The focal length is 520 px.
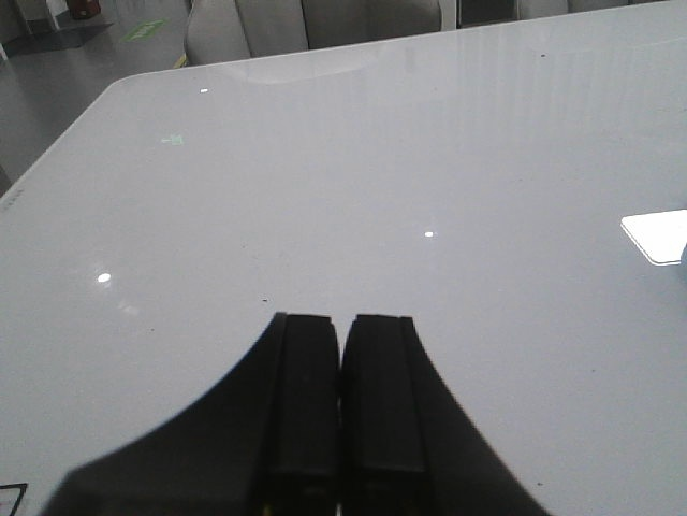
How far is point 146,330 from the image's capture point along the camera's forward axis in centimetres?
34.7

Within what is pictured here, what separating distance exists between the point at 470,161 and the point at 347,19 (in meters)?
0.690

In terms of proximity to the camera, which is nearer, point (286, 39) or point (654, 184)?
point (654, 184)

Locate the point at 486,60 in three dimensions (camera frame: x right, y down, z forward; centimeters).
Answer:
(18.8, -22.9, 70.0)

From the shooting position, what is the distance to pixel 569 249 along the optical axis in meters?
0.358

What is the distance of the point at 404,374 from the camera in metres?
0.093

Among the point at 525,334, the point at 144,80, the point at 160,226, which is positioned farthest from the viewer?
the point at 144,80

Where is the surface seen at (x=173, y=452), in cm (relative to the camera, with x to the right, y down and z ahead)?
(-2.2, 2.8, 6.8)

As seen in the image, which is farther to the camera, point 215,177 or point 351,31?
point 351,31

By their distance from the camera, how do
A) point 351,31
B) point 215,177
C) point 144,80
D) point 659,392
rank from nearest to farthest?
point 659,392
point 215,177
point 144,80
point 351,31

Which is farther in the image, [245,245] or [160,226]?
[160,226]

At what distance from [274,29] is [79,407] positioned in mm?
904

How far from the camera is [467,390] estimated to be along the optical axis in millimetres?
275

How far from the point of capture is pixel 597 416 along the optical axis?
25.4 centimetres

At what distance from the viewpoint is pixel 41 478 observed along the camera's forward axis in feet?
0.874

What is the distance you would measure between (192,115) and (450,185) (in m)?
0.379

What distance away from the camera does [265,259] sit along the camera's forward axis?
395 millimetres

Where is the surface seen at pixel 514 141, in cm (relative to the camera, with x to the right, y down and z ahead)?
(16.0, -8.7, 49.7)

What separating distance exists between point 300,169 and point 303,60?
14.38 inches

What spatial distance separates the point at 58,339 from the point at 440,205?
11.47 inches

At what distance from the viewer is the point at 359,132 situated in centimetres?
56.3

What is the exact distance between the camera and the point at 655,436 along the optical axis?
0.242m

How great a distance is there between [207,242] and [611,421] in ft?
1.000
